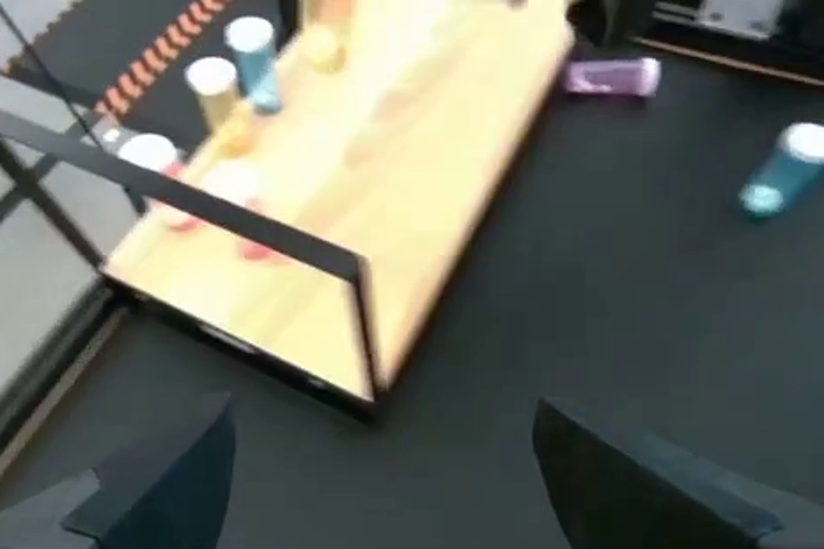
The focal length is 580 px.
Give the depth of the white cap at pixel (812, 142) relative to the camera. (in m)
0.346 m
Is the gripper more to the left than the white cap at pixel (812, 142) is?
Yes
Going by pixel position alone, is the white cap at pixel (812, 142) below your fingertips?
No
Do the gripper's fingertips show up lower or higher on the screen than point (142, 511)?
Higher
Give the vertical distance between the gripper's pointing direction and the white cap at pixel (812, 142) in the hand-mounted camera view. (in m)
0.042 m up
